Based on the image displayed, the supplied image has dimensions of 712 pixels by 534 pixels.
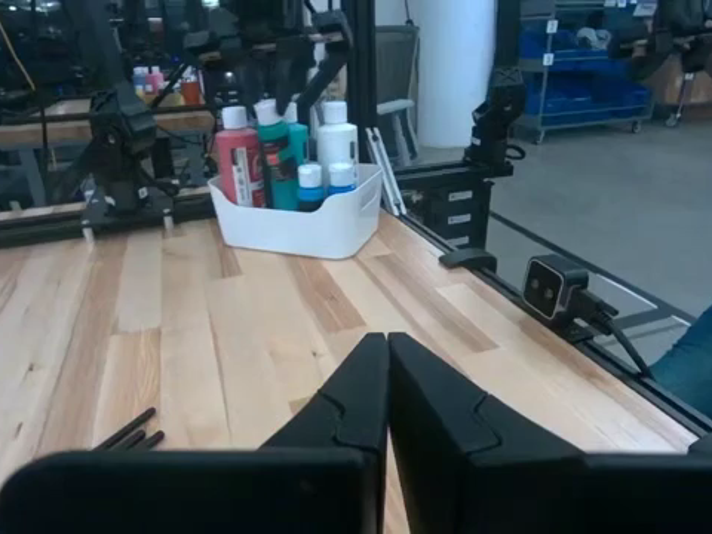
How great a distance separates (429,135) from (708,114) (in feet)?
12.13

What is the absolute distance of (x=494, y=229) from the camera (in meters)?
2.95

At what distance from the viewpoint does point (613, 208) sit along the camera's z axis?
3221mm

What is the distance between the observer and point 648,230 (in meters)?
2.85

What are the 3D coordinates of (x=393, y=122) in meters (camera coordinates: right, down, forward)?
(0.177, -0.679, 2.267)

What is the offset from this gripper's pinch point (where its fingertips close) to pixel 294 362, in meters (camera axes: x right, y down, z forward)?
(-0.059, 0.057, 0.278)

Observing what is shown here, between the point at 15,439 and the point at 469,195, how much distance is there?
2.372 feet

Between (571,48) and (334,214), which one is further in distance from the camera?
(571,48)

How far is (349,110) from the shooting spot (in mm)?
737

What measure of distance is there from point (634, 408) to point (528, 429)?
320 mm

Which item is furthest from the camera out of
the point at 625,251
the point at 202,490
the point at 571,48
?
the point at 571,48

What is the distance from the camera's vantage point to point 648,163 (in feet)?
13.83

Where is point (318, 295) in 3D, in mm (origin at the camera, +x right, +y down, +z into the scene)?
(-39, 30, 490)

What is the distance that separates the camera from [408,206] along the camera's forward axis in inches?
32.66

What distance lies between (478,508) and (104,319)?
48.0cm

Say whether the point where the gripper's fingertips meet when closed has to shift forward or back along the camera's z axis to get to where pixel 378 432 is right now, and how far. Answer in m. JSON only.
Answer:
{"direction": "back", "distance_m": 0.047}

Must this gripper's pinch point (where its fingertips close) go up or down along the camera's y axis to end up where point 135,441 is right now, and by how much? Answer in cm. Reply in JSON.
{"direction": "down", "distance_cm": 9.4}

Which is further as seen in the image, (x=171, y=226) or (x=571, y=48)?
(x=571, y=48)

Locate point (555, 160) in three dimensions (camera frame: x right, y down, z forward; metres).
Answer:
(1.818, -0.966, 4.400)

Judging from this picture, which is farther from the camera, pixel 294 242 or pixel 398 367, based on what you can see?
pixel 294 242

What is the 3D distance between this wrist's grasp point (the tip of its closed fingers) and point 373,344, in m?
0.01

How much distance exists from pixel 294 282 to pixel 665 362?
649 millimetres

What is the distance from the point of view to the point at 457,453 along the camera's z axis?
61 millimetres

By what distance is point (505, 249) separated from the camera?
265.2cm

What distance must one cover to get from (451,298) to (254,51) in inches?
13.58

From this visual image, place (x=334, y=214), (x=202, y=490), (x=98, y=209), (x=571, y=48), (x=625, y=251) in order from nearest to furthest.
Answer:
1. (x=202, y=490)
2. (x=334, y=214)
3. (x=98, y=209)
4. (x=625, y=251)
5. (x=571, y=48)

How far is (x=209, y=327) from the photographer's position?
1.450 feet
